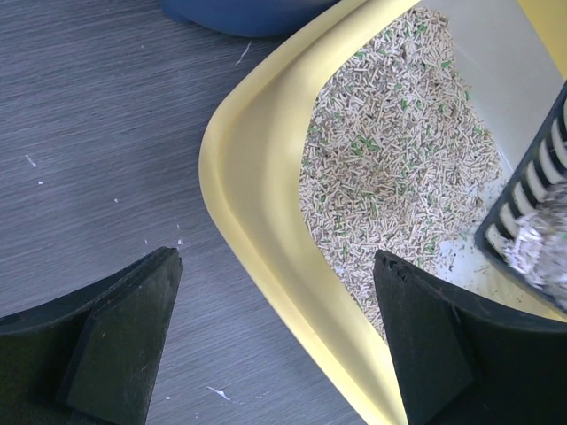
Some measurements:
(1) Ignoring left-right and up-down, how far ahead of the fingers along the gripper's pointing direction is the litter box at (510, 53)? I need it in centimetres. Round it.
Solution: 21 cm
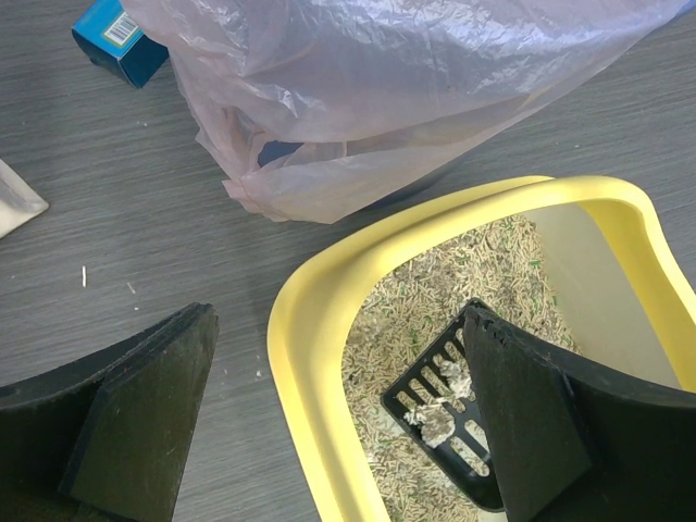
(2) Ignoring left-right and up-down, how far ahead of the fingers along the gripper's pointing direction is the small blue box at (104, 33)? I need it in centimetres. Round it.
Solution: 28 cm
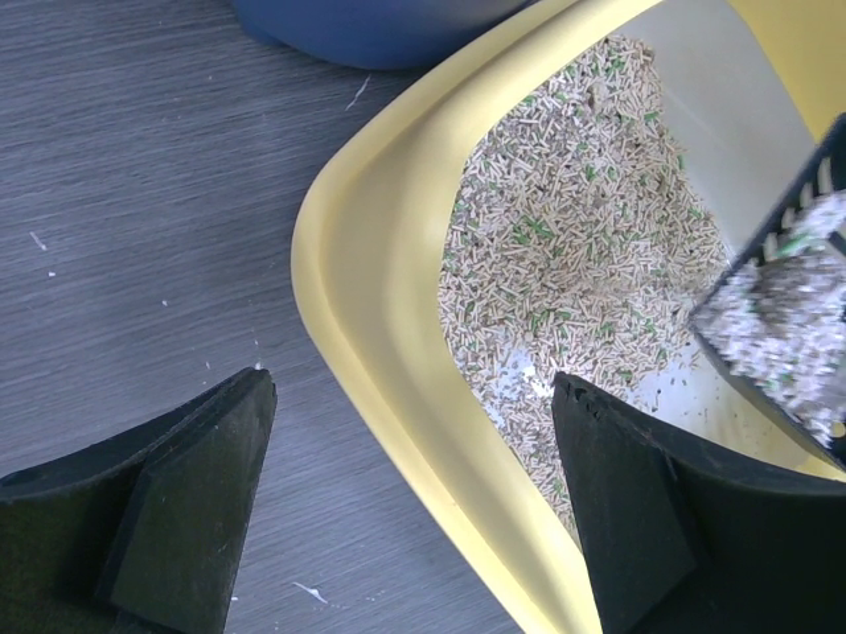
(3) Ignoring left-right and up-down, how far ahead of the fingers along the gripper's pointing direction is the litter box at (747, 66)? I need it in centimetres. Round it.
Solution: 22 cm
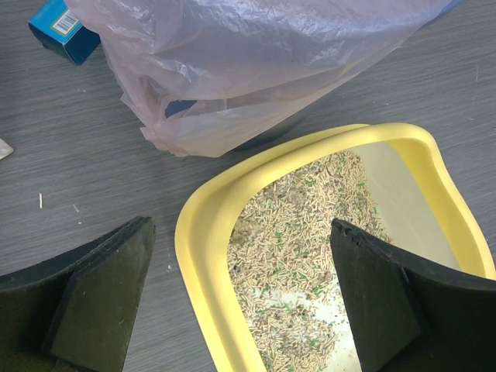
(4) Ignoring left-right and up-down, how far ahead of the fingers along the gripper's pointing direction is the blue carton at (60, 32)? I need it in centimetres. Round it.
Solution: 27 cm
